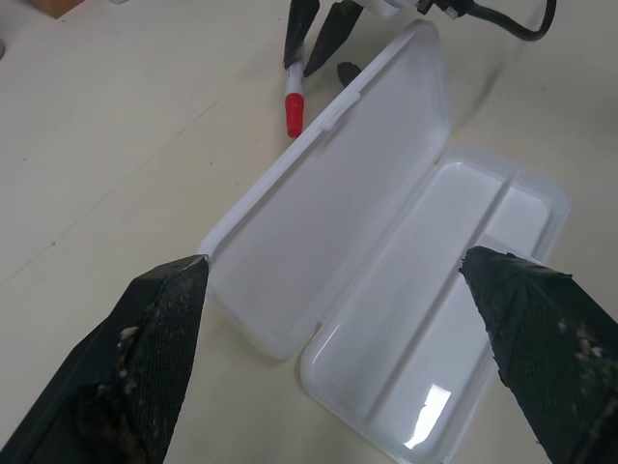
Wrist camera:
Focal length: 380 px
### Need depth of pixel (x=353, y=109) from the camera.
Approximately 0.217 metres

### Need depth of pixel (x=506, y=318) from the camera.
Approximately 0.082 metres

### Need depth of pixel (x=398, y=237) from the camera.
Approximately 0.269 metres

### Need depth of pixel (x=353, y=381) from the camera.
Approximately 0.224 metres

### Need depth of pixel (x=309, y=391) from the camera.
Approximately 0.223 metres

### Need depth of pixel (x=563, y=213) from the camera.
Approximately 0.271 metres

